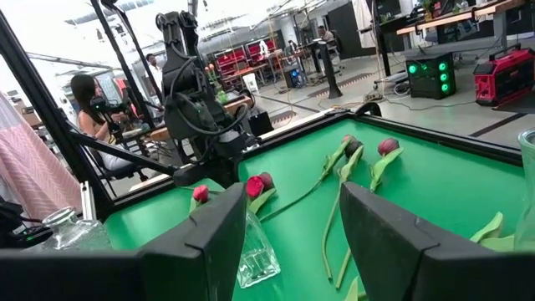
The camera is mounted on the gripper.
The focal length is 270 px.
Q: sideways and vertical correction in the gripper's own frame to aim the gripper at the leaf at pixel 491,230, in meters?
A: 0.225 to the right and 0.124 down
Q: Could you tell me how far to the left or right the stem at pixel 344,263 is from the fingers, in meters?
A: 0.081 to the right
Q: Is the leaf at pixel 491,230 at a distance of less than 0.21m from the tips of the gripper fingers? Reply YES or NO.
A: NO.
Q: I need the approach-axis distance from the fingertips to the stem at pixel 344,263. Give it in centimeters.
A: 15.2
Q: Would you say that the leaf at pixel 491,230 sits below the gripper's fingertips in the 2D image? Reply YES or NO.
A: YES.
